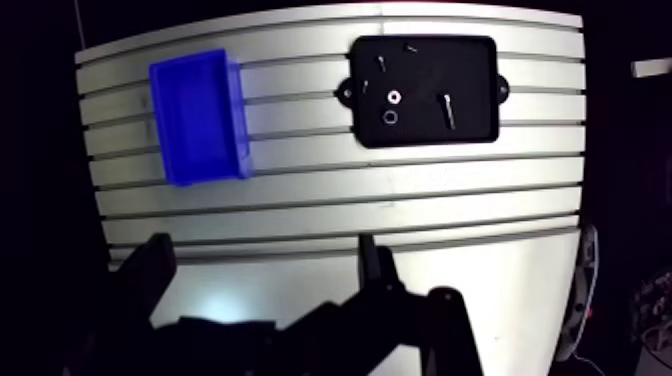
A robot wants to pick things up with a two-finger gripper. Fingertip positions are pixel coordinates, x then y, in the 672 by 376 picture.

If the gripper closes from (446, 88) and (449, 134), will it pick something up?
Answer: Yes

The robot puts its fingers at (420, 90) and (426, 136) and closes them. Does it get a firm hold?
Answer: No

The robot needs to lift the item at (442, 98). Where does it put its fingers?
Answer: [[435, 115], [459, 107]]

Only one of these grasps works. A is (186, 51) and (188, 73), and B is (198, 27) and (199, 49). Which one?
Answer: A

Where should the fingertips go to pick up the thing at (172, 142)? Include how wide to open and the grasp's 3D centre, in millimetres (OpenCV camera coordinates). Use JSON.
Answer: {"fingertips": [[149, 115], [187, 105]], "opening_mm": 57, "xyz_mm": [-214, -114, 459]}

